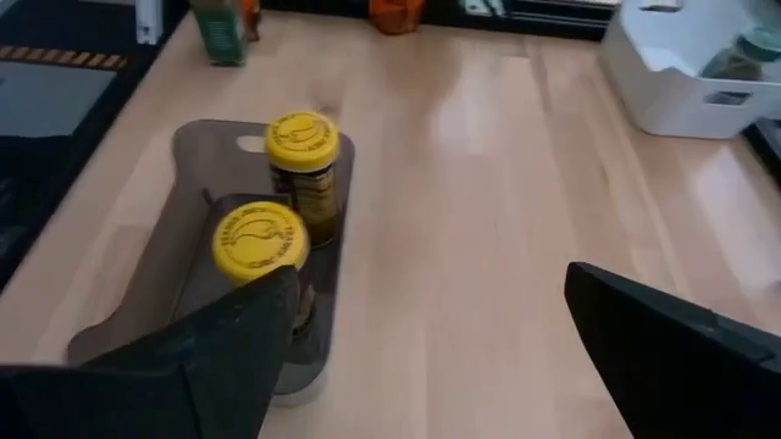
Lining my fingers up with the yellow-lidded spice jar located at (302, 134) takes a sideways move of 6.8 centimetres left.
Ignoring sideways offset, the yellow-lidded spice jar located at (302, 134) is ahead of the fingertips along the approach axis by 16.6 centimetres.
